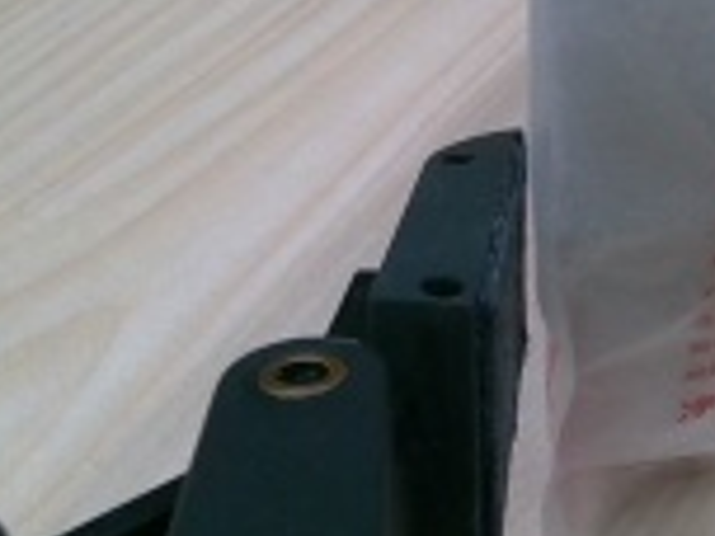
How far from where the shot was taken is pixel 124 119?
0.744 ft

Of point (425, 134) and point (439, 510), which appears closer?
point (439, 510)

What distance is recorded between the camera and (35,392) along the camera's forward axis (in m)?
0.187

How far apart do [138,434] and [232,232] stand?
0.141ft

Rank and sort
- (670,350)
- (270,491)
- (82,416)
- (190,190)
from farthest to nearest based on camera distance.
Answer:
1. (190,190)
2. (82,416)
3. (670,350)
4. (270,491)

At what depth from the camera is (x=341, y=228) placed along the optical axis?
0.200 meters

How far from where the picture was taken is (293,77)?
22.8cm

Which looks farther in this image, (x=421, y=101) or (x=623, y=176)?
(x=421, y=101)

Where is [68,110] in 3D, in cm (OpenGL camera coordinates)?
(-5.8, 3.3, -23.1)

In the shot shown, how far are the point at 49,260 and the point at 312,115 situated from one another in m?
0.057

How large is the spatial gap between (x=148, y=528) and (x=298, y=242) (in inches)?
4.89

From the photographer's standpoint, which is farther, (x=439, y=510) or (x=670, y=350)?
(x=670, y=350)

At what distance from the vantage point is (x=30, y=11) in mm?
255

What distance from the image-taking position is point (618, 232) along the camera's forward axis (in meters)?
0.101

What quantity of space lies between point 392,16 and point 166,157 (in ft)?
0.197

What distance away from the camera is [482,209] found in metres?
0.094

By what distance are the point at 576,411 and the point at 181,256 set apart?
9.8 centimetres

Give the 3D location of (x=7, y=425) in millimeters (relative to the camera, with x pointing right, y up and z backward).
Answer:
(-54, -25, -184)

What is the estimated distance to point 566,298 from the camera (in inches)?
4.22

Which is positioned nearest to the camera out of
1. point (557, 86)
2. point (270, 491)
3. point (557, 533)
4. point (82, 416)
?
point (270, 491)

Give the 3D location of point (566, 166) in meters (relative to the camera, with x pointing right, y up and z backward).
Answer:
(0.020, 0.010, -0.096)

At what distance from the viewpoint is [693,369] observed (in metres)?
0.125

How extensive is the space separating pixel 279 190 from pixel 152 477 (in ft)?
0.201
